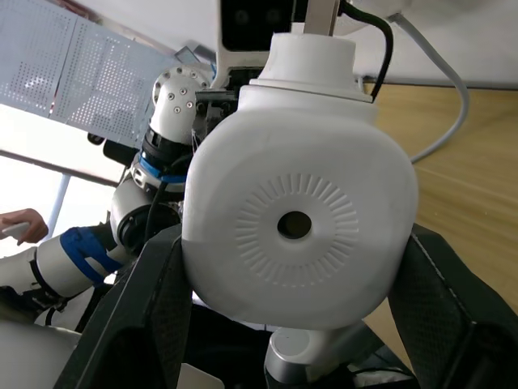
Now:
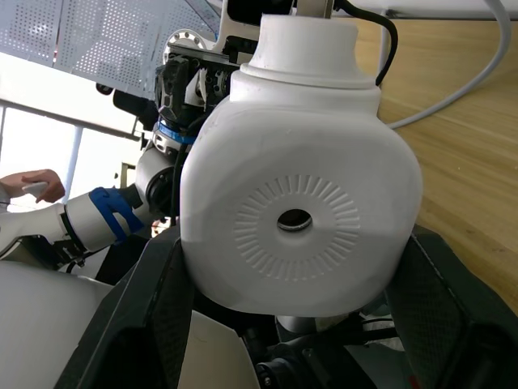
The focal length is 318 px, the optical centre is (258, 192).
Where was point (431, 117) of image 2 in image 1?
hidden
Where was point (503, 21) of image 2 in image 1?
[461, 88]
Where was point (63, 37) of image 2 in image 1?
[62, 91]
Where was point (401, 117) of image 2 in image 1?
hidden
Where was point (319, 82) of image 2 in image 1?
moved
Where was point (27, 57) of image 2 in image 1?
[24, 107]
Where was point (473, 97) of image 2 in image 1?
[443, 151]
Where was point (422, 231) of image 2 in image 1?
on the gripper
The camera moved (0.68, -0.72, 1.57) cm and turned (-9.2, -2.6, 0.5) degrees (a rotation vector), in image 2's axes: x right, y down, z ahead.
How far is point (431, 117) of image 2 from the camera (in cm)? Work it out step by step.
In image 1: hidden, so can't triangulate
Depth by eye: about 34.7 cm
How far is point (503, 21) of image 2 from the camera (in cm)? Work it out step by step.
In image 1: (461, 88)
Lens distortion: too large to triangulate
Depth by eye: about 24.7 cm
